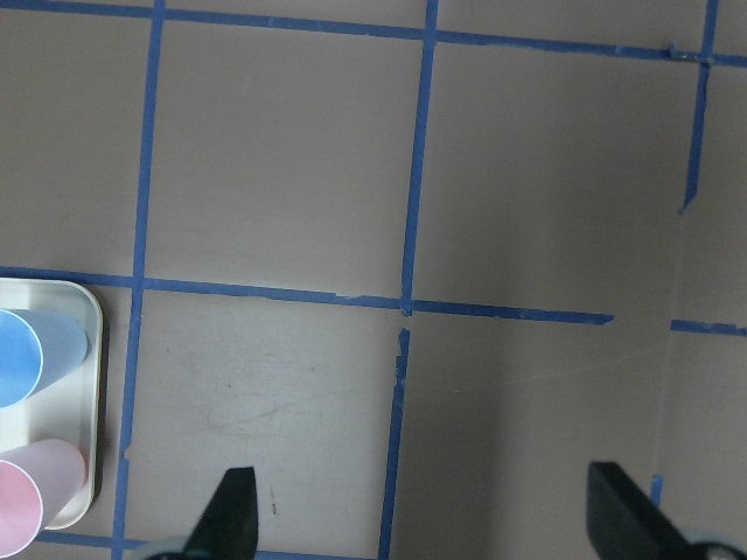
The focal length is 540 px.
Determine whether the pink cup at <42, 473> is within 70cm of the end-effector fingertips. Yep.
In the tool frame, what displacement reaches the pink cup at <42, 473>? Left by 27.5cm, then down by 12.1cm, then forward by 24.7cm.
